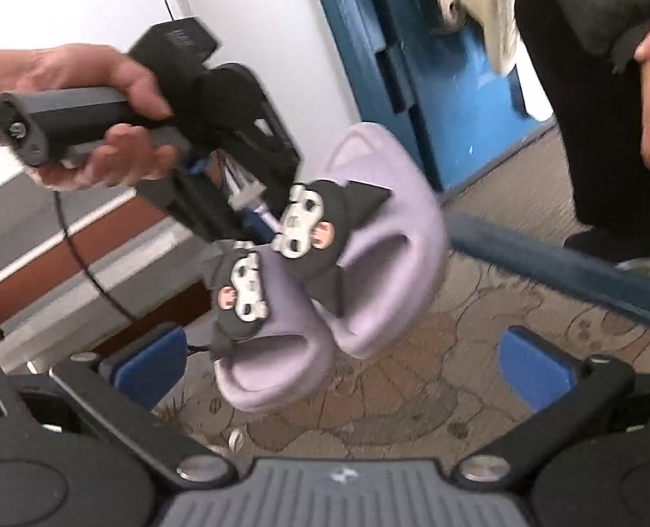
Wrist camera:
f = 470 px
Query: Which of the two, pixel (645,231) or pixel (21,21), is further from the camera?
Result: Pixel (645,231).
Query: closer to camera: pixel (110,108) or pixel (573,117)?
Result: Pixel (110,108).
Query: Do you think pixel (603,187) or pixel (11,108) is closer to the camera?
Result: Pixel (11,108).
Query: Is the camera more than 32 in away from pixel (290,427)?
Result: No.
